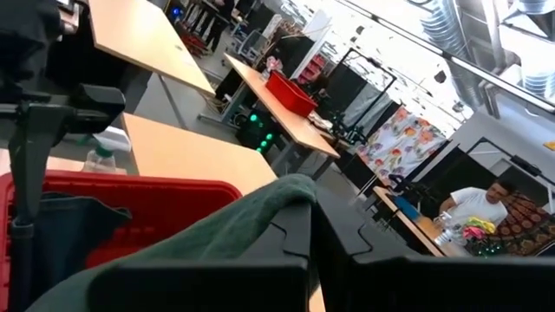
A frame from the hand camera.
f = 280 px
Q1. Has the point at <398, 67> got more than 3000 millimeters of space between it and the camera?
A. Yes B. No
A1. A. Yes

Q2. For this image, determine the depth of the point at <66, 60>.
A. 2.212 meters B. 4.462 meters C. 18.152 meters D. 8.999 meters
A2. A. 2.212 meters

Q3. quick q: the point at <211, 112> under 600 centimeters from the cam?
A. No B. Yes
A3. B. Yes

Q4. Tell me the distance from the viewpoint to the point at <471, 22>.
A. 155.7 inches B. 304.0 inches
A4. A. 155.7 inches

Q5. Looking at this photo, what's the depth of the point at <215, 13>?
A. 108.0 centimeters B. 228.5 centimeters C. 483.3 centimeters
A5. C. 483.3 centimeters

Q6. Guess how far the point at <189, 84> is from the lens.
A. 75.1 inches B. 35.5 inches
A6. A. 75.1 inches

